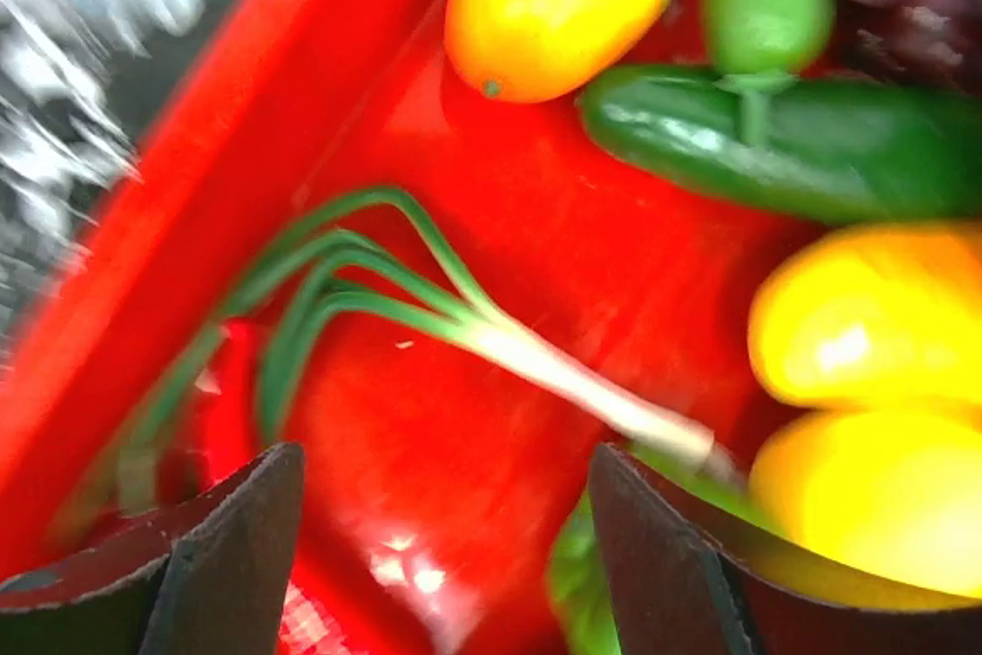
Is more or less of the red tray seen at (328, 93) found on the photo's right half than on its left half?
Answer:
Less.
Viewing the camera frame through a mirror by mistake, on which side of the gripper would the green pepper seen at (770, 9) seem to be, left or right?
Answer:
Left.
Which side of the frame, left or right, holds the green pepper seen at (770, 9)?
Answer:
Right.
